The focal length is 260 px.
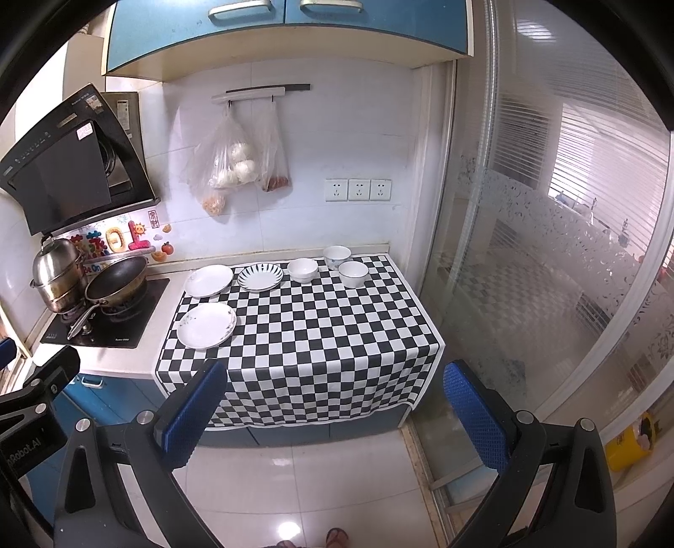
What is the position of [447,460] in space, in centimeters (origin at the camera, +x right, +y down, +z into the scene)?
(41.8, 66.8, 76.7)

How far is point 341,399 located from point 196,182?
0.889 m

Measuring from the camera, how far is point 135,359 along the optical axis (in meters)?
0.598

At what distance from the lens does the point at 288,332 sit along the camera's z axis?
0.736 meters

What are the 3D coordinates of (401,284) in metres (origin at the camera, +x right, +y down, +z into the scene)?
(0.233, -0.005, 0.945)

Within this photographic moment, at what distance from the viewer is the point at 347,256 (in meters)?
1.007

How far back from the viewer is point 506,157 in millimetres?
487

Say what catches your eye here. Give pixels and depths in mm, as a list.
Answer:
- triple socket [358,189]: 934 mm
- checked cloth [319,337]: 730 mm
- hanging bags [236,165]: 709 mm
- rail [298,88]: 661 mm

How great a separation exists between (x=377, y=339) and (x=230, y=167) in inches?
27.23

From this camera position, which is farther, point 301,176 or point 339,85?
point 301,176

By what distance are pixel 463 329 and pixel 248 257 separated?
86.3 centimetres

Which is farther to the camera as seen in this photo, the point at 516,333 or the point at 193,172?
the point at 193,172

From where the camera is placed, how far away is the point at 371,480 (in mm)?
955

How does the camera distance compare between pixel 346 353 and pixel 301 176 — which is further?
pixel 301 176

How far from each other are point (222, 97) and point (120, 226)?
0.699 metres

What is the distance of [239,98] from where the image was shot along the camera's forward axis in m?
0.630

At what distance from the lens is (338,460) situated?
1035 millimetres

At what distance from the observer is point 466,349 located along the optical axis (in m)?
0.776
